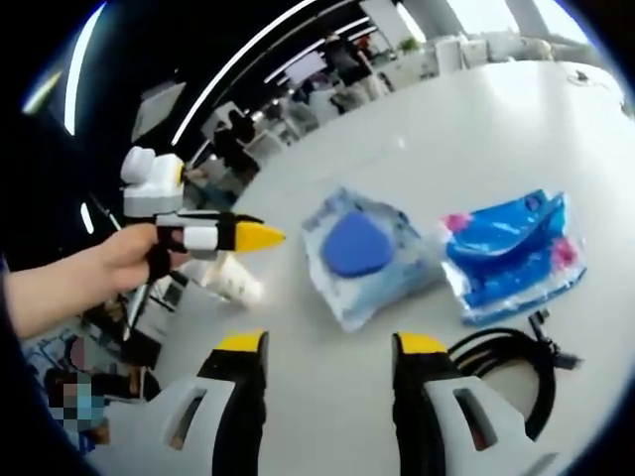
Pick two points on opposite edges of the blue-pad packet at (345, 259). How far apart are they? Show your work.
True size ≈ 12.9 cm
Endpoints: (311, 280), (409, 223)
Apparent size = √((409 − 311)² + (280 − 223)²) = 113 px
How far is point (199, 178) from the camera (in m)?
3.607
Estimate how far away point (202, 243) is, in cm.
16.6
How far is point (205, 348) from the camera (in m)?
0.313
